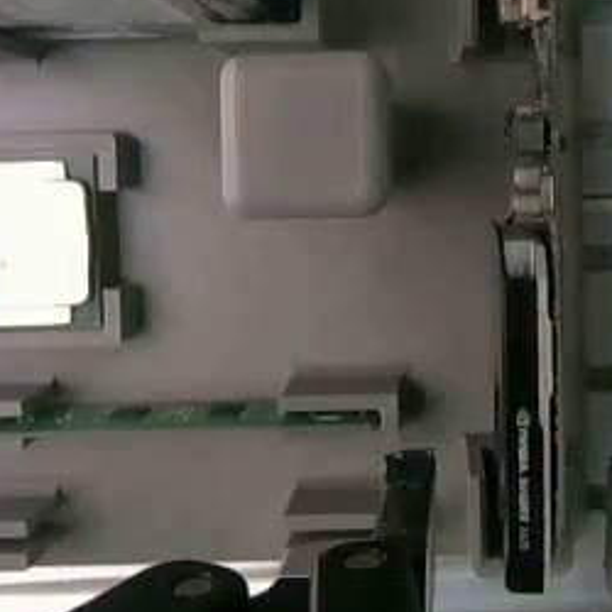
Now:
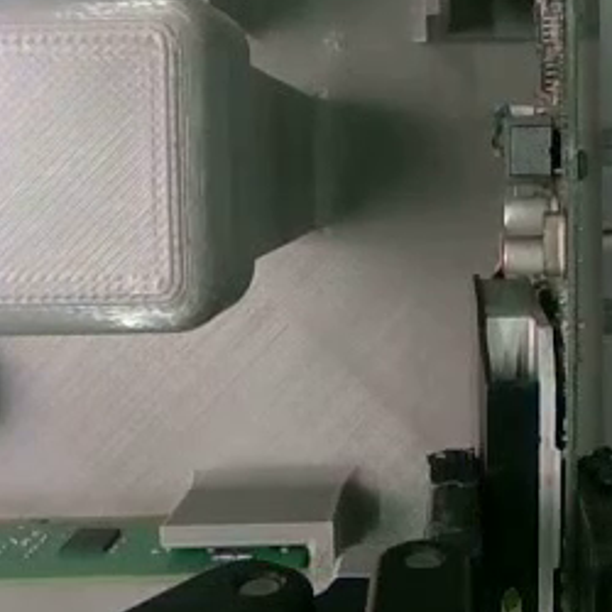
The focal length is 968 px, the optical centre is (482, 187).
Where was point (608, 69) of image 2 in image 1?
[588, 80]
